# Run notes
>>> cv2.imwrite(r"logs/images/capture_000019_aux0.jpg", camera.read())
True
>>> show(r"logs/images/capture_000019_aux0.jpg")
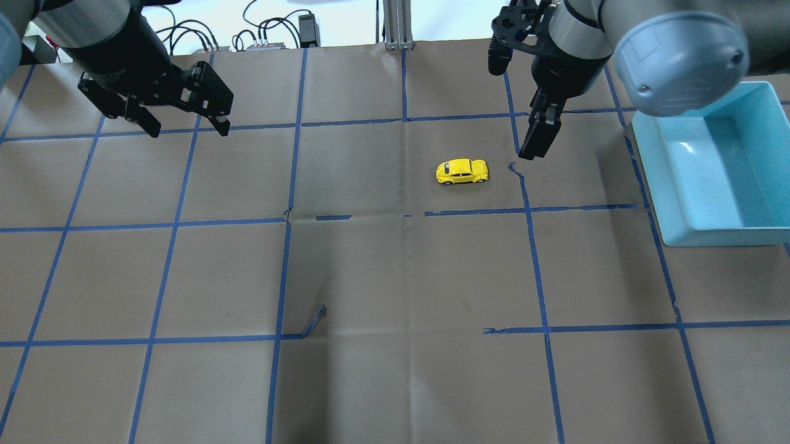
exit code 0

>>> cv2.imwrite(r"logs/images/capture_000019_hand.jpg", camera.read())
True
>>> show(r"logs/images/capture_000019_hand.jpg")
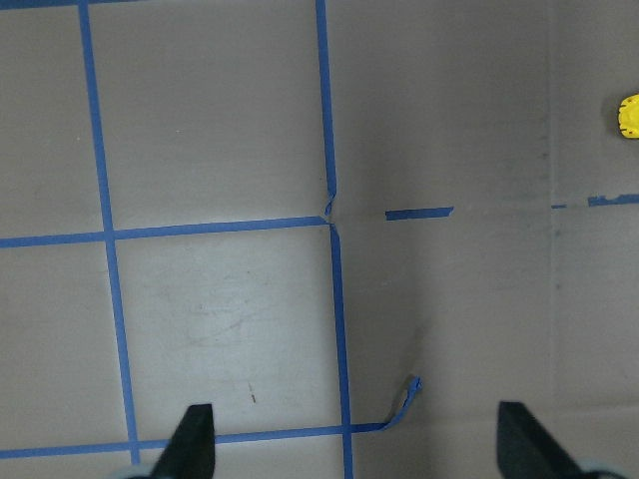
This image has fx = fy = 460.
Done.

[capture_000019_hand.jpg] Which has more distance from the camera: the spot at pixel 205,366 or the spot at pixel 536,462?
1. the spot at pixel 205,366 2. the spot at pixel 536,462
1. the spot at pixel 205,366
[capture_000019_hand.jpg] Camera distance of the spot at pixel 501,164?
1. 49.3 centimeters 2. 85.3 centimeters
1. 49.3 centimeters
